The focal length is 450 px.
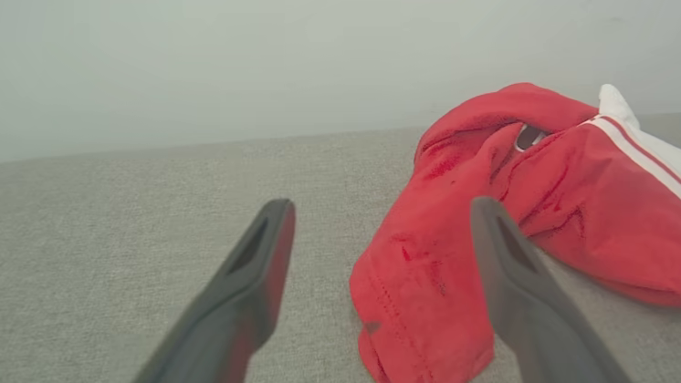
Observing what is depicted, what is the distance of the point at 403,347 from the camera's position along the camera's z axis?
0.203m

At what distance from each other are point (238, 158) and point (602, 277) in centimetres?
30.2

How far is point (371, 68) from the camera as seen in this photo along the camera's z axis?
607 mm

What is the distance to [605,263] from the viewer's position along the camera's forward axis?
225mm

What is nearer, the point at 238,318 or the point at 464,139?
the point at 238,318

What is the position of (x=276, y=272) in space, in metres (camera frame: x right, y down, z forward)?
(-0.012, 0.016, 0.091)

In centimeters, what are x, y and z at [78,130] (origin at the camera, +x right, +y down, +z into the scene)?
(-33.7, -7.9, 61.8)

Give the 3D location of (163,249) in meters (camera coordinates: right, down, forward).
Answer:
(-0.109, 0.036, 0.296)

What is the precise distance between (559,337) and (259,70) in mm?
577

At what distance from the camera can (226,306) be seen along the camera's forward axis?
0.258 ft

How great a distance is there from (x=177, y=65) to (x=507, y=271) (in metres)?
0.582

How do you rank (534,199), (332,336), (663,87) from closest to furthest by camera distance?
(332,336)
(534,199)
(663,87)

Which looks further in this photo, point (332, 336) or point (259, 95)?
point (259, 95)

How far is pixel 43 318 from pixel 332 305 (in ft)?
0.500

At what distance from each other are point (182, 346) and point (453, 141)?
0.830 feet

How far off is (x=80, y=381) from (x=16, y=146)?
0.521 m

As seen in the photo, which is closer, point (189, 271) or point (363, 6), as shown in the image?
point (189, 271)

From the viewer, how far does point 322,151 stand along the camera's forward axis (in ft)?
1.354

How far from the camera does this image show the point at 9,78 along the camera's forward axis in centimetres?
57.5

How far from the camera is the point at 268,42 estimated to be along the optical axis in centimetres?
57.7

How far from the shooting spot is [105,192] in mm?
367

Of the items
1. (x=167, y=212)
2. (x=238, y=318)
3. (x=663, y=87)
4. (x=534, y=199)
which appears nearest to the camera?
(x=238, y=318)

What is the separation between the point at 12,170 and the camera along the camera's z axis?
1.397 ft
